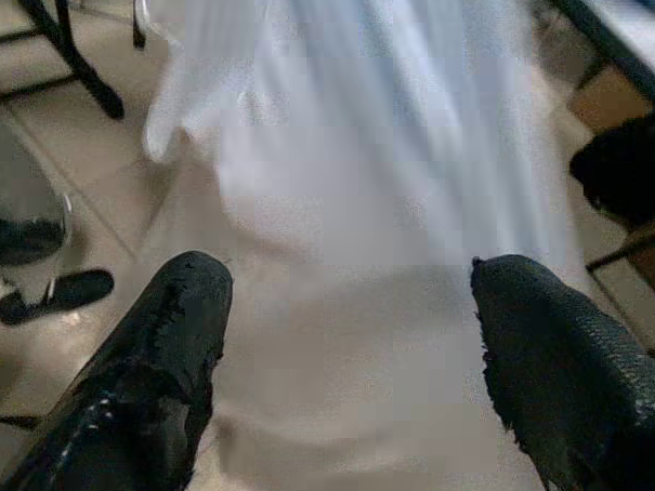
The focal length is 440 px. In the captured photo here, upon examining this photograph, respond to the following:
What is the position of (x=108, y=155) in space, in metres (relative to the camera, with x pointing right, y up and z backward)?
(-0.462, 0.191, -0.914)

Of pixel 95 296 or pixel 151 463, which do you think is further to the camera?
pixel 95 296

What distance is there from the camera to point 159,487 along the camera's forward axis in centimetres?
6.2

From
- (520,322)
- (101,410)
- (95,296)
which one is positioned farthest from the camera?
(95,296)

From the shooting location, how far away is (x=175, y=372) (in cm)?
6.4

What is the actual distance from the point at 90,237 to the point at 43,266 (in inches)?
11.95

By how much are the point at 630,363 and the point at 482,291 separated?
0.037 m

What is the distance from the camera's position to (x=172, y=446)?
6.2cm

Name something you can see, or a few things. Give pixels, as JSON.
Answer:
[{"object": "white shirt", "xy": [357, 206]}]

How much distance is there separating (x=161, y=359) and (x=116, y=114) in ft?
3.367

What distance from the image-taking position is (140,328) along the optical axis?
65mm

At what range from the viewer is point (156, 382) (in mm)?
61

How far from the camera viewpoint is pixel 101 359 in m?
0.061

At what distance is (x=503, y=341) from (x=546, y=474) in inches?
0.92

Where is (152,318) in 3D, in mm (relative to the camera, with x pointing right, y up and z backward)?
(-27, -11, -68)

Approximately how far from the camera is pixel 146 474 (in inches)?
2.37

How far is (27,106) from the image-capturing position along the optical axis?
898 mm

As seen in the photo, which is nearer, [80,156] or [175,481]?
[175,481]
